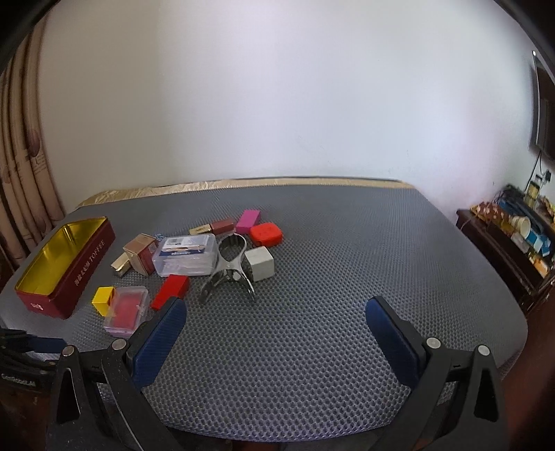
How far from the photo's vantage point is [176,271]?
28.8cm

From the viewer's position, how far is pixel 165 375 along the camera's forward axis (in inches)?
7.21

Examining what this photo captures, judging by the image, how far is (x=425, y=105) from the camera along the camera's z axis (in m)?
0.460

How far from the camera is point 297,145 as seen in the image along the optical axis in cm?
56.6

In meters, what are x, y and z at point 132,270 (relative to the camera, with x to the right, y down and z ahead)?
(-0.257, 0.063, 0.318)

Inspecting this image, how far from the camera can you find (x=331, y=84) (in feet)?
1.500

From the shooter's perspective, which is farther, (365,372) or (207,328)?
(207,328)

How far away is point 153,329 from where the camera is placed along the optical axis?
0.250 ft

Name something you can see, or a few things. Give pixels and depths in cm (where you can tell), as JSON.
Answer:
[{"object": "dark red box", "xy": [222, 226], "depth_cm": 37.6}, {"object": "pink box", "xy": [248, 221], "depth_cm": 39.6}, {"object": "red insert", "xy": [126, 309]}, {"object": "open red tin", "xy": [88, 267]}, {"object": "grey cube", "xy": [260, 264], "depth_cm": 28.7}, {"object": "large clear case", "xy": [187, 254]}]

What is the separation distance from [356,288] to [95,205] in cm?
82.8

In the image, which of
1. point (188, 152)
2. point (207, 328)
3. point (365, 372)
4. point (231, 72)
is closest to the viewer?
point (365, 372)

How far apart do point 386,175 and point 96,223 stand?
820 mm

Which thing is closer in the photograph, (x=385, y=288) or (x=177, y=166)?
(x=385, y=288)

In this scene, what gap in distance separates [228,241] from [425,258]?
1.203ft

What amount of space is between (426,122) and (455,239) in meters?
0.396

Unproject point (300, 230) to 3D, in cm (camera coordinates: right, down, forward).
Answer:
(4.6, -0.9, 41.2)

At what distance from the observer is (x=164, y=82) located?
0.428 metres

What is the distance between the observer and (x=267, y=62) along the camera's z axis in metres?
0.422
